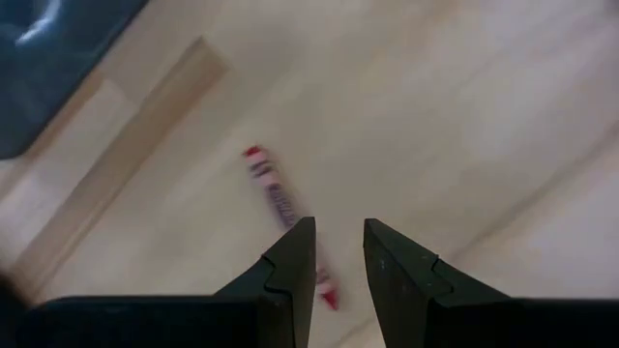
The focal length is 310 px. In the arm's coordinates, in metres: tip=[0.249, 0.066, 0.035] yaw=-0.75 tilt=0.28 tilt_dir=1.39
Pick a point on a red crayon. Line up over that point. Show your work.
Red crayon: at (281, 207)
Where the gripper would land: (347, 205)
Gap right in the picture ≈ -0.033 m
Gap up in the picture ≈ -0.002 m
Picture right, in the arm's axes = (cos(yaw), sin(yaw)) = (cos(-0.75), sin(-0.75)) = (0.732, -0.682)
Picture up, in the arm's axes = (-sin(yaw), cos(yaw)) = (0.682, 0.732)
Move = gap right × picture right + gap up × picture up = -0.033 × (0.732, -0.682) + (-0.002) × (0.682, 0.732) = (-0.026, 0.021) m
Goal = tip + move = (0.249, 0.066) + (-0.026, 0.021) = (0.223, 0.087) m
Distance to move = √((-0.026)² + 0.021²) = 0.033 m
Lined up before the move (within 0.02 m)? 0.033 ≥ 0.02, so no
